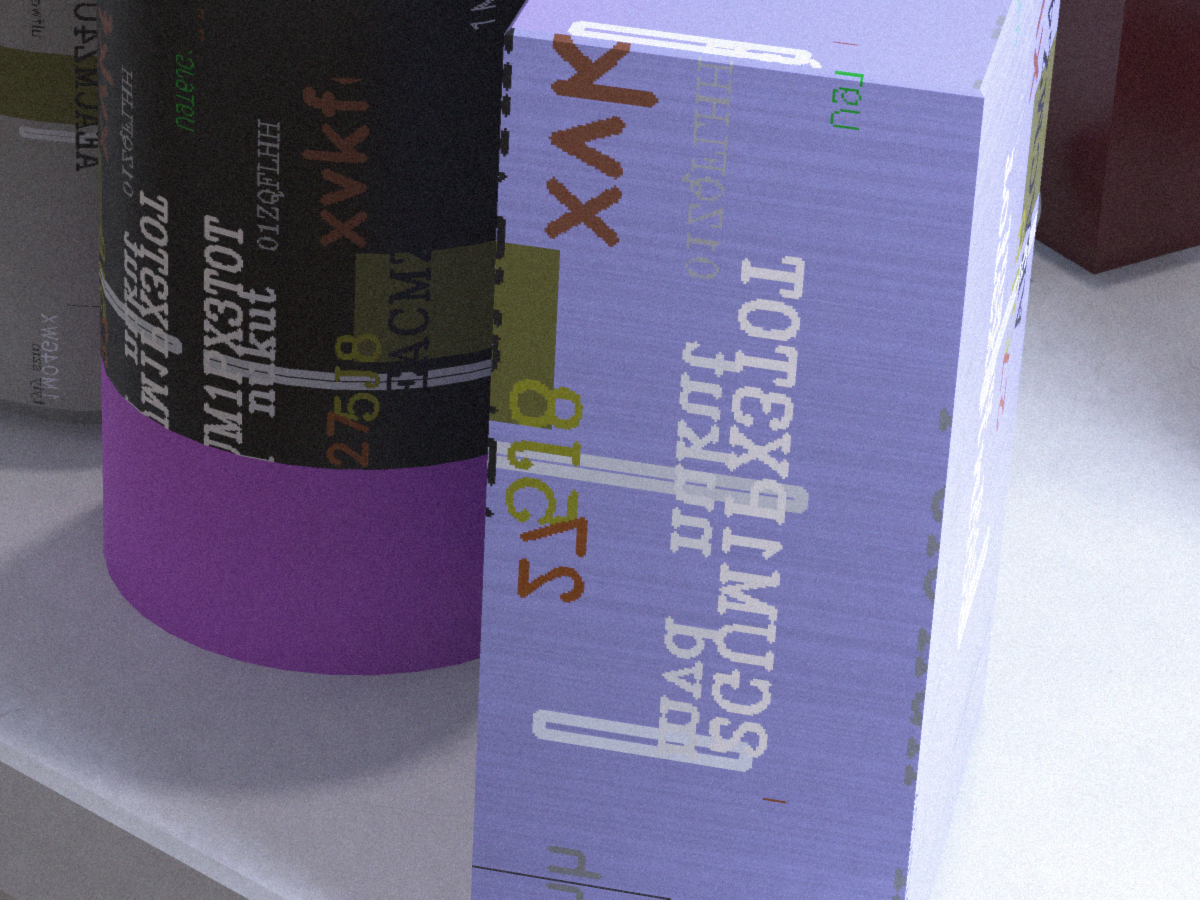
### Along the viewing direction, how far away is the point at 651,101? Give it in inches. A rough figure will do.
I'd say 22 inches.

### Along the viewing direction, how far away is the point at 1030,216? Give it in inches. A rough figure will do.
I'd say 26 inches.

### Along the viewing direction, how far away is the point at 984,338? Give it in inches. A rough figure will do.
I'd say 24 inches.

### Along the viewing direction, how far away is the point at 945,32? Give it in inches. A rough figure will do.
I'd say 22 inches.

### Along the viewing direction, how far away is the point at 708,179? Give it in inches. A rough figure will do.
I'd say 22 inches.

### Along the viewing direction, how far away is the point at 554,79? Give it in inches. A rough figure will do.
I'd say 22 inches.

